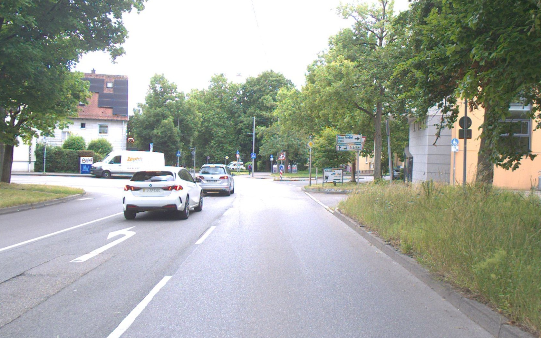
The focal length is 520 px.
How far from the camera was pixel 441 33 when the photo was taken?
7.06 meters

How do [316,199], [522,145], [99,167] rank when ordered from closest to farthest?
[522,145] → [316,199] → [99,167]

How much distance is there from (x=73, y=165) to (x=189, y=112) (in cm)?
2291

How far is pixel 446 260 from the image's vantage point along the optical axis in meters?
6.66

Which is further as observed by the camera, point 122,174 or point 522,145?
point 122,174

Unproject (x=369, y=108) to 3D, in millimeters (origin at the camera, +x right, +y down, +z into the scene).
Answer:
(6292, -3676, 32739)

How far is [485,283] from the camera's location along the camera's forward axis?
5.33 m

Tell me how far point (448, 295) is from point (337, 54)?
79.8 feet

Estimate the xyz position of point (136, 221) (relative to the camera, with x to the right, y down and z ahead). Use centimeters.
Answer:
(-378, 142, 1489)

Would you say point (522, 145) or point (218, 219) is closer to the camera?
point (522, 145)

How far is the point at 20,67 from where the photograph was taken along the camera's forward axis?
17.1m

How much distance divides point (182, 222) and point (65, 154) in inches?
1569

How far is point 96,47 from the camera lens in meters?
20.9

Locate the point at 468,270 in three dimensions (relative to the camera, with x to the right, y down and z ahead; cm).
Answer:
(225, 110, 586)

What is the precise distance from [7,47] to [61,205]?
19.5 feet

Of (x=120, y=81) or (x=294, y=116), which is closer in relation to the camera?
(x=294, y=116)

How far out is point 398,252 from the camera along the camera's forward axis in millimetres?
8808

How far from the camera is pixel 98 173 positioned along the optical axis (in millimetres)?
47532

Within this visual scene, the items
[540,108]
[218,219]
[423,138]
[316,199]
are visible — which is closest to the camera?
[540,108]

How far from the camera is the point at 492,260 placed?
5.37 metres

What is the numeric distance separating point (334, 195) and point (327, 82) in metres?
6.20

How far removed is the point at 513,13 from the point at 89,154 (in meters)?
50.3

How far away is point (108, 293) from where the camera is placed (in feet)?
21.3
